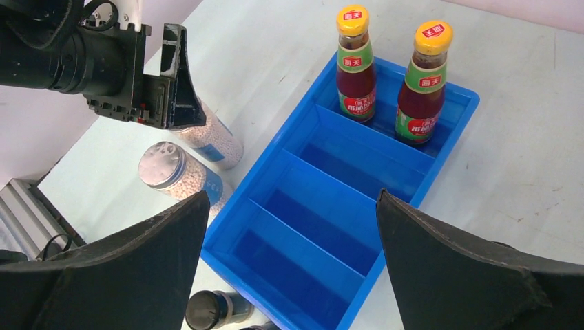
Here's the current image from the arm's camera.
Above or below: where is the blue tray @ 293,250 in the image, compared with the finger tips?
The blue tray @ 293,250 appears below the finger tips in the image.
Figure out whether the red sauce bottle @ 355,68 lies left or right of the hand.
Should be right.
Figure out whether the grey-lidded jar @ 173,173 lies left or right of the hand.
Should be left.
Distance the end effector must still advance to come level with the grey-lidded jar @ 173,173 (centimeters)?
12.4 cm ahead.
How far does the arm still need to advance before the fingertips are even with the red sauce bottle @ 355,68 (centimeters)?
22.3 cm more.
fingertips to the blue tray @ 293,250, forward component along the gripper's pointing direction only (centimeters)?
I'd say 8.7 cm.
